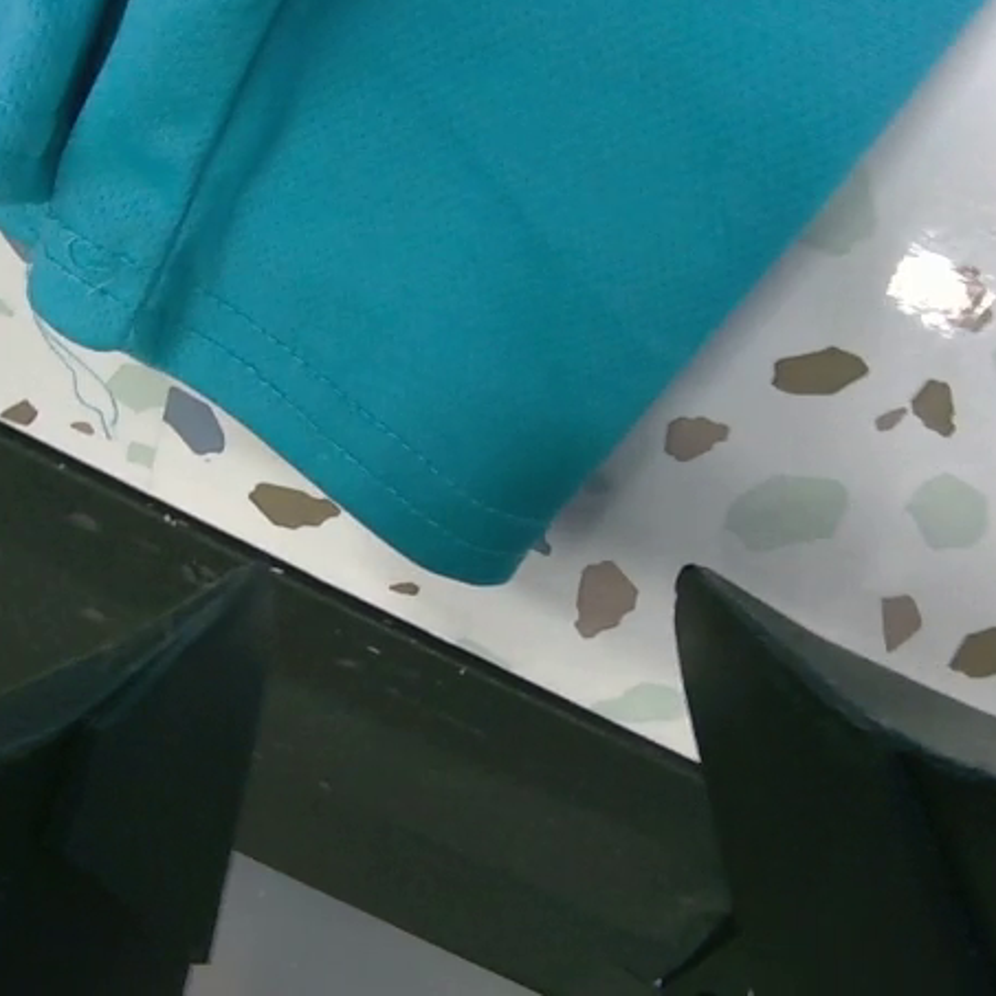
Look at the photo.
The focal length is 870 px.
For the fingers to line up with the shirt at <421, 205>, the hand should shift 0.008 metres left.
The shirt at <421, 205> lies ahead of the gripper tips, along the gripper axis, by 0.035 metres.
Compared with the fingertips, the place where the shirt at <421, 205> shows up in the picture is higher.
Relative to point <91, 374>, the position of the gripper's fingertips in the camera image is lower.
